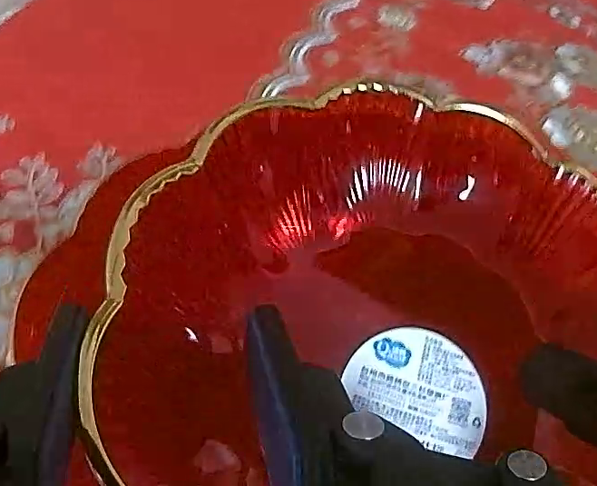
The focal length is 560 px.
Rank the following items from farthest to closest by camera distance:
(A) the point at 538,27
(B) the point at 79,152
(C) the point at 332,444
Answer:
(A) the point at 538,27
(B) the point at 79,152
(C) the point at 332,444

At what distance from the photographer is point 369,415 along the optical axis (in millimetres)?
88

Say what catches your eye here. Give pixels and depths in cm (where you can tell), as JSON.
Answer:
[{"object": "red scalloped glass plate", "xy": [399, 249]}, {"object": "red tablecloth", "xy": [171, 30], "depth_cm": 30.2}]

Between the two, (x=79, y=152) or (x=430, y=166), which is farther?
(x=79, y=152)

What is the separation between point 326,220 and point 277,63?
0.161m

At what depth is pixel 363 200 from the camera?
0.163 m

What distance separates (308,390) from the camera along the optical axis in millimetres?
95

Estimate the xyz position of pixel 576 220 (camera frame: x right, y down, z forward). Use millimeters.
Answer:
(86, -5, 157)

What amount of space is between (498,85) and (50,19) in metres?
0.274

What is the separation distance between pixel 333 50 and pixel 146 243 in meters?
0.223

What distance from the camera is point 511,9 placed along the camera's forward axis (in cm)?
36.6

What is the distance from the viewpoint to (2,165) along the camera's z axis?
23.1 centimetres

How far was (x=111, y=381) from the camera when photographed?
0.103 metres

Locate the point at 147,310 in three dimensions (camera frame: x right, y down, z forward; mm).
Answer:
(-32, 15, 118)

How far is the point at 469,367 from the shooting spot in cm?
14.7

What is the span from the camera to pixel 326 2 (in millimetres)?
335

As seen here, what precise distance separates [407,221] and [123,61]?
193 millimetres

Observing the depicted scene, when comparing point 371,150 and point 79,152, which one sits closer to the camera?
point 371,150
